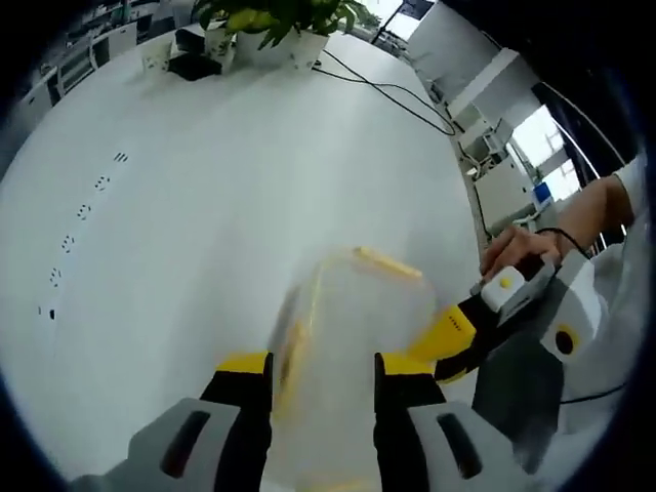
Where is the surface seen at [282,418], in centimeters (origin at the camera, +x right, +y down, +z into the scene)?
(-3.6, 14.2, 14.6)

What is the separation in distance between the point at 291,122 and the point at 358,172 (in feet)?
0.41

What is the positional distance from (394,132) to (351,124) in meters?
0.11

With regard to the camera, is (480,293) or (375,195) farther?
(375,195)

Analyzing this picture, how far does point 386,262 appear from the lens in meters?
0.24

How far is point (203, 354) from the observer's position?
5.66 inches

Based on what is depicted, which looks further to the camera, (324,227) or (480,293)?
(324,227)

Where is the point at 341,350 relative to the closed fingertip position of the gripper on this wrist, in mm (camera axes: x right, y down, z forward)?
(19, 38, 64)

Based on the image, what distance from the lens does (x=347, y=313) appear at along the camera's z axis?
20.4cm

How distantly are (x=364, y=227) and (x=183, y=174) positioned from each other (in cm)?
21.5

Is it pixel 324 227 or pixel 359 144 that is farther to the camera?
pixel 359 144

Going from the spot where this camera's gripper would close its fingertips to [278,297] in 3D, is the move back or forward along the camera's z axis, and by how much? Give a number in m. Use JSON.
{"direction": "forward", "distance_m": 0.061}

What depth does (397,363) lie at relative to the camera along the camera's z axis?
9.0cm

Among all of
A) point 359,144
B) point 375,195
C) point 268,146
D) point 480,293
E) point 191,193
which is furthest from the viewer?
point 359,144

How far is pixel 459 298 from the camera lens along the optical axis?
277 mm

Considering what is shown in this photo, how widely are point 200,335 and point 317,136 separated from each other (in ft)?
0.93

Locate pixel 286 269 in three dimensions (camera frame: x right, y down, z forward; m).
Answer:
(-0.035, 0.013, 0.197)

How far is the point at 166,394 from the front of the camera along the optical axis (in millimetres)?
116

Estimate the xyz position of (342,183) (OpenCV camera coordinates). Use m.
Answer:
(0.023, -0.088, 0.262)

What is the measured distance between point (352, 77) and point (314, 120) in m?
0.31

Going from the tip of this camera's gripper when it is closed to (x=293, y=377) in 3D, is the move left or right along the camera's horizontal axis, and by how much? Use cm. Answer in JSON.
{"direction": "left", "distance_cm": 2.4}

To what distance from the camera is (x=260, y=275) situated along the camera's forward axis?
0.612ft

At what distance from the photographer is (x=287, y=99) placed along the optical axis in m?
0.29

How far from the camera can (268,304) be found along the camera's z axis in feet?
0.59

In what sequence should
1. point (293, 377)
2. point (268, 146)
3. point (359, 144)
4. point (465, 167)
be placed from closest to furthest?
point (293, 377), point (268, 146), point (359, 144), point (465, 167)

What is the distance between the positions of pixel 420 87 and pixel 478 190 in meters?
2.23

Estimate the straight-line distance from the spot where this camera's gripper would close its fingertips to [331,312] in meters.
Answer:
0.07
